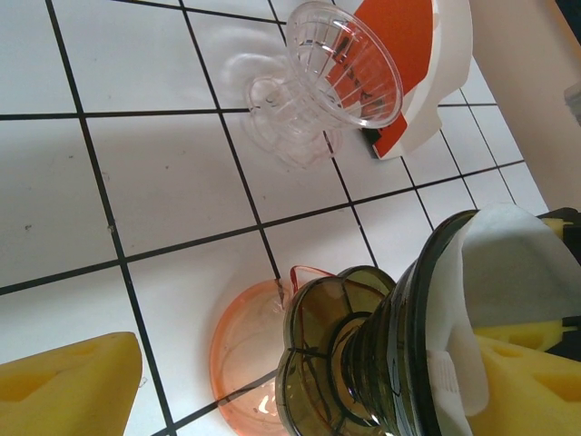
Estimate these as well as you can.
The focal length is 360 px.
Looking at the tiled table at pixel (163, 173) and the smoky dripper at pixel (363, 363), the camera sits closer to the smoky dripper.
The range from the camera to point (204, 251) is 0.25 m.
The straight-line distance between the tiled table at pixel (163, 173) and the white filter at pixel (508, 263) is 0.21 m.
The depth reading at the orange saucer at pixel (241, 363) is 0.23 m.
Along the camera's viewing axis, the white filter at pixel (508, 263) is 0.14 m out.
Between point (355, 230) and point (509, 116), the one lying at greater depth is point (509, 116).
